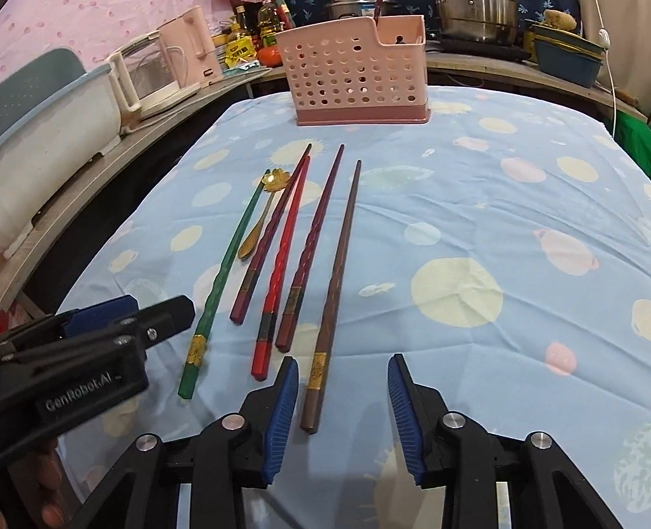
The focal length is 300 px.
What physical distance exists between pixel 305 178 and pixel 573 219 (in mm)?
243

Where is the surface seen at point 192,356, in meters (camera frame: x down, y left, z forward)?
(0.053, 0.081, 0.161)

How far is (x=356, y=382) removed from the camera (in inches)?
5.33

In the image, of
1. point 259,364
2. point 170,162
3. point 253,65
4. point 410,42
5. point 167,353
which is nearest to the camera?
point 259,364

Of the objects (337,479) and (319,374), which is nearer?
(337,479)

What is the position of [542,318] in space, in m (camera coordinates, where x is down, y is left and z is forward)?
(0.028, -0.120, 0.132)

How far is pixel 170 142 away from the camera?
2.090 feet

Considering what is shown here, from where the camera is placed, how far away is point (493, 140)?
0.279 meters

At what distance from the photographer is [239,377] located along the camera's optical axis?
150 millimetres

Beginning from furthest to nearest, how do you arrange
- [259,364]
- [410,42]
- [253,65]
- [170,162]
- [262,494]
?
[253,65] → [170,162] → [410,42] → [259,364] → [262,494]

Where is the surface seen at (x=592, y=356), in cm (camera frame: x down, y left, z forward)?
(4.6, -14.4, 10.7)

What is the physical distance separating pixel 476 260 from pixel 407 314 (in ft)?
0.198

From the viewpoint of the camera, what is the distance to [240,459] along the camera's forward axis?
6.3 centimetres

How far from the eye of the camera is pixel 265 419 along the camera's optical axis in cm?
7.7

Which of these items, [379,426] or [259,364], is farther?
[259,364]

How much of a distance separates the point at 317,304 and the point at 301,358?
3.6 cm

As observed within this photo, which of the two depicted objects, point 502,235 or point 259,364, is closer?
point 259,364

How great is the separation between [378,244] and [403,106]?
23.9 centimetres

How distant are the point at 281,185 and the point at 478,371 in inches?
9.09

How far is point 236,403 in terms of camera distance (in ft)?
0.457

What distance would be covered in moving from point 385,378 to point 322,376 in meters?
0.031

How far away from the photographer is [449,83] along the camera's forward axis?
0.638m

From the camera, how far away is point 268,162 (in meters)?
0.328
